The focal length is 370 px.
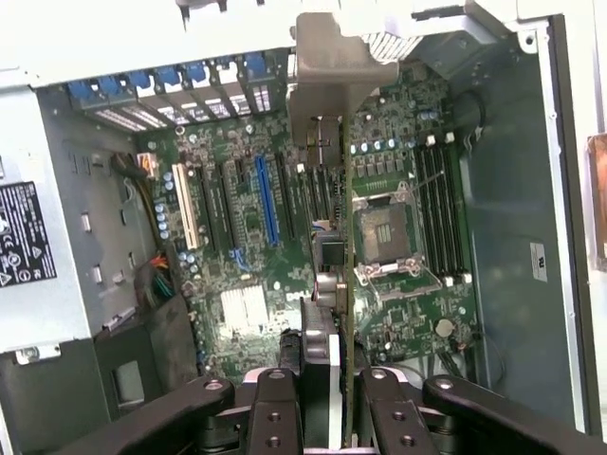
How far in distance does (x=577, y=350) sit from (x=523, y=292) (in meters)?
0.064

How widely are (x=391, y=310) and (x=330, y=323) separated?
0.291 meters

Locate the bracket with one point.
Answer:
(326, 84)

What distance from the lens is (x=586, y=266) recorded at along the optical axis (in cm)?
25.3

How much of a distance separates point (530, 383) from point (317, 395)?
29.9cm

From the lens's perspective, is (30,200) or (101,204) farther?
(101,204)

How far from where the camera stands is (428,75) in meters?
0.377

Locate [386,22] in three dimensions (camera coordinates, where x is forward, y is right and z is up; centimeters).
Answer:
(23.5, 5.3, 13.3)

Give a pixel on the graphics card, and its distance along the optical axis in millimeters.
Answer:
(324,327), 129 millimeters

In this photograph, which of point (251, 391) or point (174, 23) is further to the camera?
point (174, 23)

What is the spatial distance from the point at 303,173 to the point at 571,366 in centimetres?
27.5

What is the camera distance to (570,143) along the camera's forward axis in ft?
0.807

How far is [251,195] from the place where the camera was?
38.7 centimetres

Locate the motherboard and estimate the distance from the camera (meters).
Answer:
[250,237], 0.391 meters

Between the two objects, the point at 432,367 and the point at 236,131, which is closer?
the point at 236,131

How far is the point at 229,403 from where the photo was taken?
97 millimetres

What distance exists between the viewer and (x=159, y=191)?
383 mm

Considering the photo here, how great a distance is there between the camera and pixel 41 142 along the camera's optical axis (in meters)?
0.235

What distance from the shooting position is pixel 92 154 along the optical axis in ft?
0.955

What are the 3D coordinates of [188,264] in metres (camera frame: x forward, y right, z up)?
(0.387, -0.119, -0.034)

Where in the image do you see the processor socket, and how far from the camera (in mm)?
(389, 227), 395 mm
